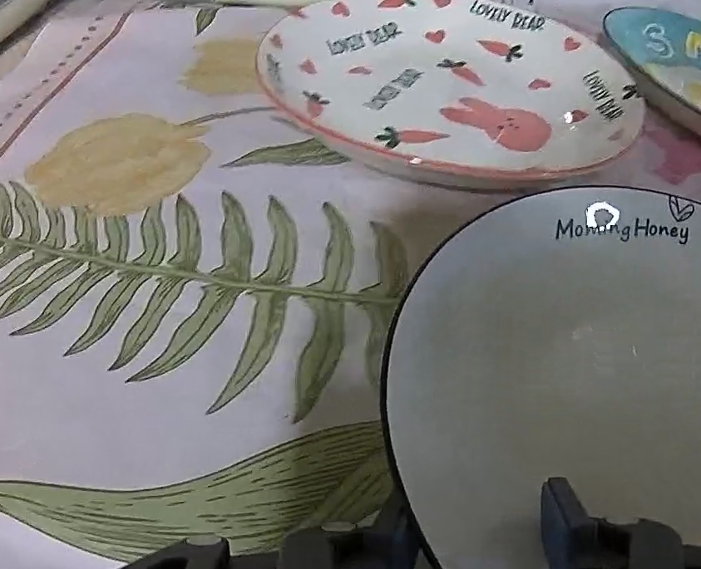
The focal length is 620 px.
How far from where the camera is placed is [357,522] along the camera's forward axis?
0.180 metres

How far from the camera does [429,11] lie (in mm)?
380

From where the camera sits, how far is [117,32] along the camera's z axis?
382 mm

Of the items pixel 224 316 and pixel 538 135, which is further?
pixel 538 135

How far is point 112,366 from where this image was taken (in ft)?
0.716

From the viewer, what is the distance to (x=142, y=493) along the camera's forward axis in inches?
7.21

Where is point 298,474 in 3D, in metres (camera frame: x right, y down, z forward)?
(-0.018, 0.059, 0.191)

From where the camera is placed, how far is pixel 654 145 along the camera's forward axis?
1.128 feet

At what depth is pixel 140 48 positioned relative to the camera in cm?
37.1

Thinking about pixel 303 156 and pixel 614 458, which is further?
pixel 303 156

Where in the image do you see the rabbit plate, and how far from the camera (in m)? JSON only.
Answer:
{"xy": [446, 81], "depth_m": 0.364}

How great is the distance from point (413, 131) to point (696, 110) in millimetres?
177

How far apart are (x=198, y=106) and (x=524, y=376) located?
24.1 cm

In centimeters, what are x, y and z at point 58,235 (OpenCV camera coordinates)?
(-13.8, -2.5, 26.8)

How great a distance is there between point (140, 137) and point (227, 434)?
0.188 metres

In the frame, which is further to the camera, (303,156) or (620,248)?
(303,156)

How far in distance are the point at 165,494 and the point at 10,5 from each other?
0.363 m

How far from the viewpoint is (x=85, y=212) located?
0.278 meters
